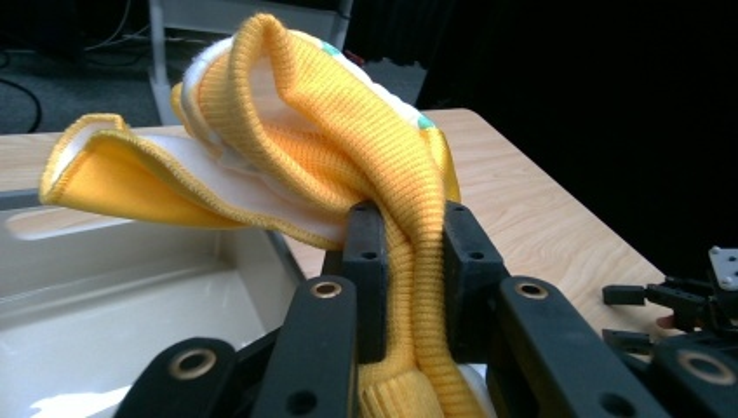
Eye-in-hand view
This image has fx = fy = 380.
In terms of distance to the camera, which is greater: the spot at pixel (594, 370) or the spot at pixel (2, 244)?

spot at pixel (2, 244)

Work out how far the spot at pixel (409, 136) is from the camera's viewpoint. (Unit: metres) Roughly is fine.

0.10

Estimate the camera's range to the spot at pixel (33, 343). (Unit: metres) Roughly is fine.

0.23

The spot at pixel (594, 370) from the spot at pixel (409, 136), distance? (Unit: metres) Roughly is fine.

0.06

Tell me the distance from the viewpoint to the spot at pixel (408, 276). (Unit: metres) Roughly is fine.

0.09

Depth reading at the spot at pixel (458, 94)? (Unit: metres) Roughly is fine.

1.41

